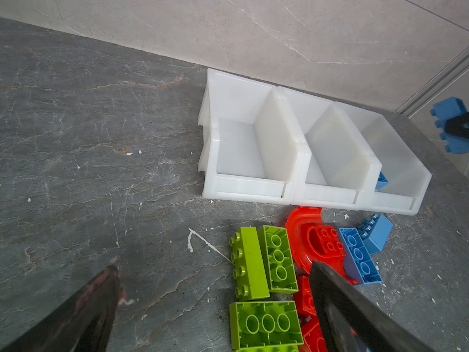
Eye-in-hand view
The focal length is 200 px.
- camera range to the blue plastic studded brick @ [359, 265]: 25 centimetres
- the blue plastic studded brick @ [359, 265] L/R: right
